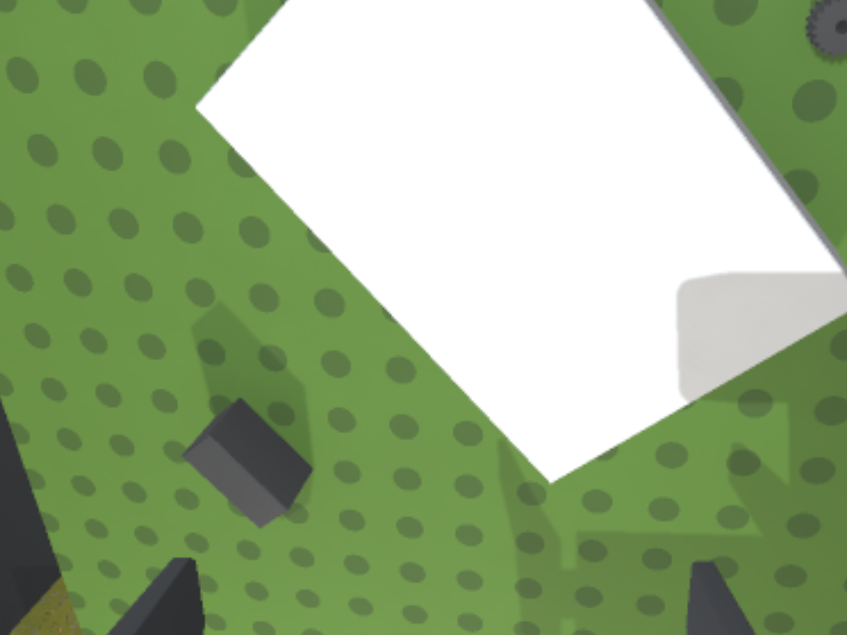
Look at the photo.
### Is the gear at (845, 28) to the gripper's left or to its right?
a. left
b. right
b. right

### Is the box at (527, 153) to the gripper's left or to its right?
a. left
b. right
b. right

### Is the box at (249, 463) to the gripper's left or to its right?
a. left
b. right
a. left

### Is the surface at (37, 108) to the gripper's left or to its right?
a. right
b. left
b. left

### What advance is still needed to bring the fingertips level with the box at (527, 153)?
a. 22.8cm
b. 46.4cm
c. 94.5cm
a. 22.8cm

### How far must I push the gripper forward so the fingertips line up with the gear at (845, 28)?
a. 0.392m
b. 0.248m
b. 0.248m

